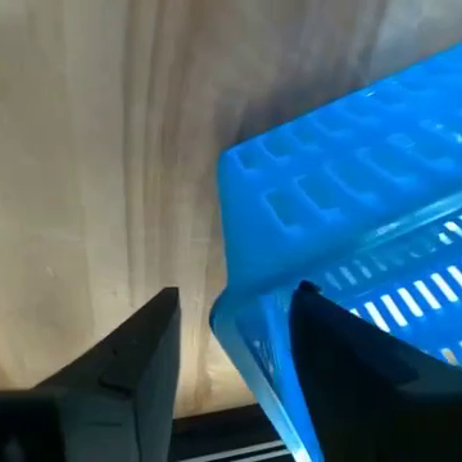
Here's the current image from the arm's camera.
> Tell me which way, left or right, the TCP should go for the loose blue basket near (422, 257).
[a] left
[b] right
[b]
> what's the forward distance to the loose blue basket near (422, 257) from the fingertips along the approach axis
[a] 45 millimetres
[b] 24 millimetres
[a]
